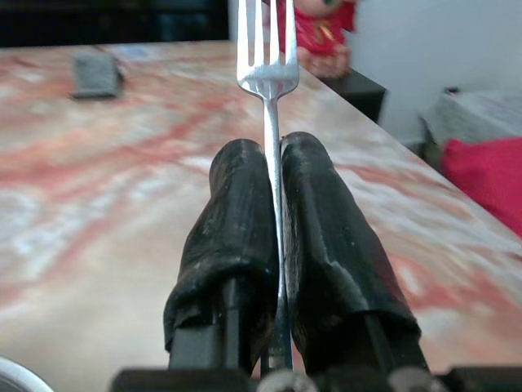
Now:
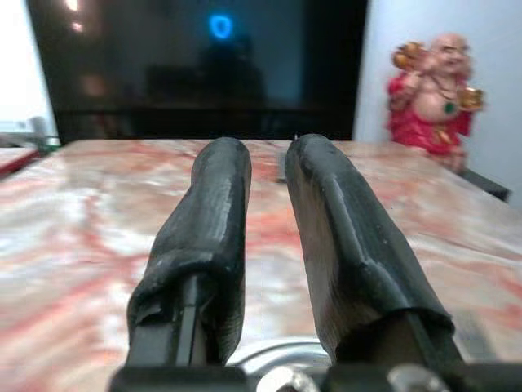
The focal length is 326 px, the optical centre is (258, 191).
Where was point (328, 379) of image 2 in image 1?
on the gripper
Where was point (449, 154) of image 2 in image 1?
[331, 53]
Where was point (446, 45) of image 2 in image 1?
out of view
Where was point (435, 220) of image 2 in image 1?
[254, 130]
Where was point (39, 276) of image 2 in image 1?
out of view
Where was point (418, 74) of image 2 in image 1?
out of view
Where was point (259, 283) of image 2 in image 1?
out of view
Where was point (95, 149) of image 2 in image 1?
out of view
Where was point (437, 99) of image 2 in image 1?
out of view
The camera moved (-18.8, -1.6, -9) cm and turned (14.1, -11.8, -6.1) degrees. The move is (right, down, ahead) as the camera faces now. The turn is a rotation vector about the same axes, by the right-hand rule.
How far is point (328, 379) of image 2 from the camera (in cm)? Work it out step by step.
Match in image 1: it moves with the camera, so can't triangulate
Depth by eye: about 5.2 cm
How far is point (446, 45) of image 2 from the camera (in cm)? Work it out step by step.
Match in image 1: out of view, so can't triangulate
Depth by eye: about 108.3 cm
